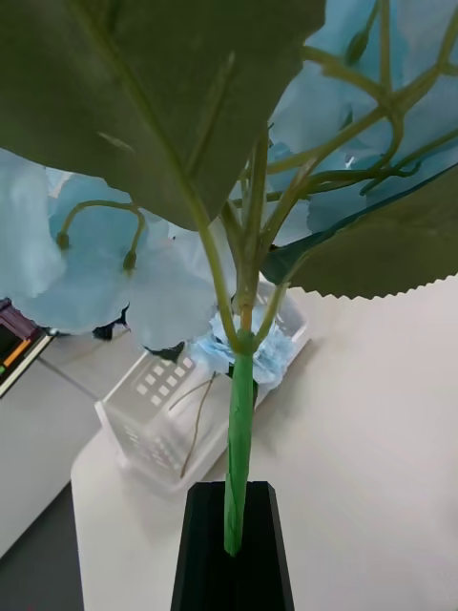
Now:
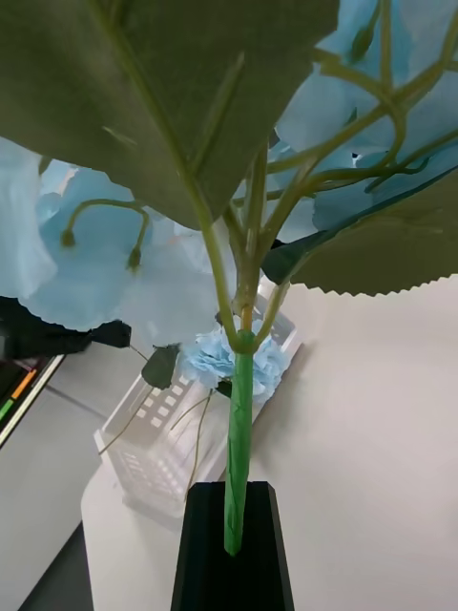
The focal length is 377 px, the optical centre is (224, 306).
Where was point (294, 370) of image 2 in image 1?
[301, 362]
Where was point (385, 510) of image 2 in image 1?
[383, 498]
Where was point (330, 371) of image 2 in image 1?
[337, 366]
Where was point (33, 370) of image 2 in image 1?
[28, 340]
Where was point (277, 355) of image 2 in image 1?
[284, 346]
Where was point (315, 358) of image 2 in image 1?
[323, 353]
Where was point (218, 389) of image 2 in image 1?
[223, 372]
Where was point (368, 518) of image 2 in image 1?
[366, 505]
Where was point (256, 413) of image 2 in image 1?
[260, 400]
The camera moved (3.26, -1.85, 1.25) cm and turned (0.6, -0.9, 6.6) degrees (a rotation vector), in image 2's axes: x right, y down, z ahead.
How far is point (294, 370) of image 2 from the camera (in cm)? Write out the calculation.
Match in image 1: (301, 362)
Lens distortion: small
With the camera's turn undone = (301, 362) rotated by (-0.6, 0.9, -6.6) degrees = (313, 357)
Shift in x = 313 - 294 = 19 px
Pixels from centre = 313 - 224 = 89 px
Depth = (focal length * move right - pixels from centre * move ahead) / shift = (377 * 3.26 - 89 * 1.25) / 19 = (1229.02 - 111.25) / 19 = 1117.77 / 19 = 58.8 cm
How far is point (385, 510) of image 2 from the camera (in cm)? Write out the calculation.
Match in image 1: (383, 498)
Lens distortion: small
With the camera's turn undone = (383, 498) rotated by (-0.6, 0.9, -6.6) degrees = (412, 484)
Shift in x = 412 - 385 = 27 px
Pixels from centre = 412 - 224 = 188 px
Depth = (focal length * move right - pixels from centre * move ahead) / shift = (377 * 3.26 - 188 * 1.25) / 27 = (1229.02 - 235) / 27 = 994.02 / 27 = 36.8 cm
